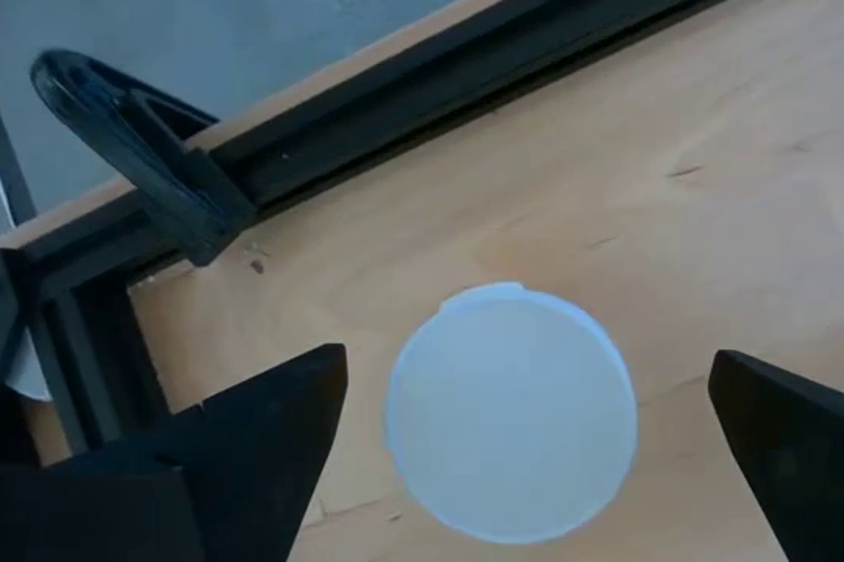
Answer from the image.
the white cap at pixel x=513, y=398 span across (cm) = 4
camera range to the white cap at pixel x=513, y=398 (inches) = 3
